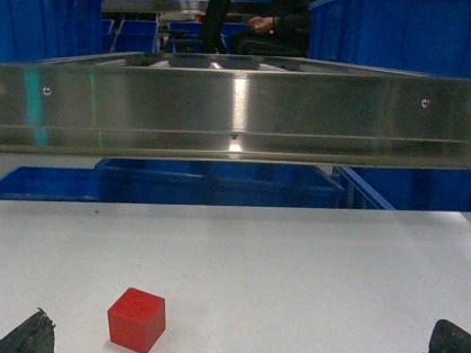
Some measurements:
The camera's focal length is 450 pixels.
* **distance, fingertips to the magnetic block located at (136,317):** 26.5 centimeters
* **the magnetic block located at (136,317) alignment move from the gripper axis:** left by 6.2 centimeters / down by 16.8 centimeters
